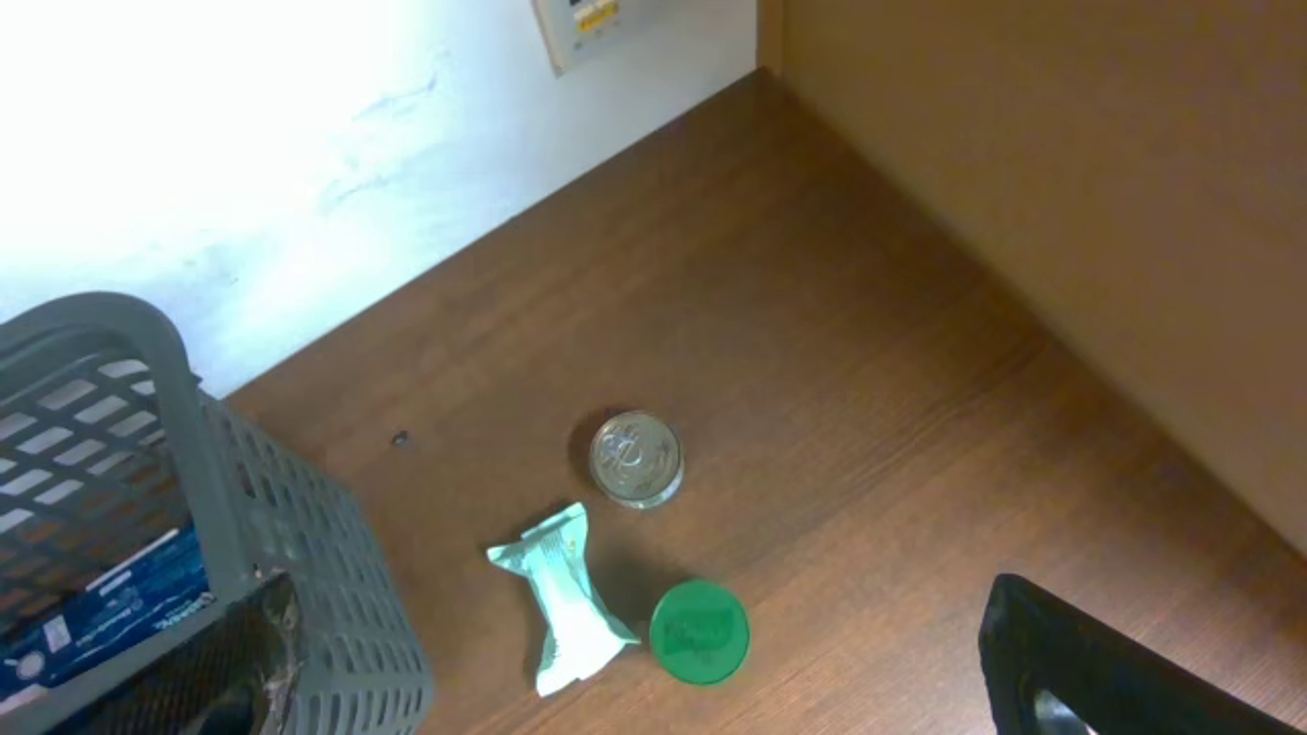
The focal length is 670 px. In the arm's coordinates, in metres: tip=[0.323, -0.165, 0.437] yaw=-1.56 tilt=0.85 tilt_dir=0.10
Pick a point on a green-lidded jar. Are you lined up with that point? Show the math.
Green-lidded jar: at (701, 619)
Spot straight below the gripper: (711, 646)
Error right in the image ≈ -0.006 m
Error up in the image ≈ 0.017 m
Image right, in the arm's axes = (cos(yaw), sin(yaw)) = (cos(-1.56), sin(-1.56)) = (0.011, -1.000)
Image up, in the arm's axes = (-sin(yaw), cos(yaw)) = (1.000, 0.011)
Move = error right * image right + error up * image up = -0.006 * (0.011, -1.000) + 0.017 * (1.000, 0.011) = (0.017, 0.006) m
Goal = tip + move = (0.323, -0.165) + (0.017, 0.006) = (0.340, -0.159) m
Distance to move = sqrt(0.017^2 + 0.006^2) = 0.018 m
Lined up (within 0.02 m)? 0.018 < 0.02, so yes
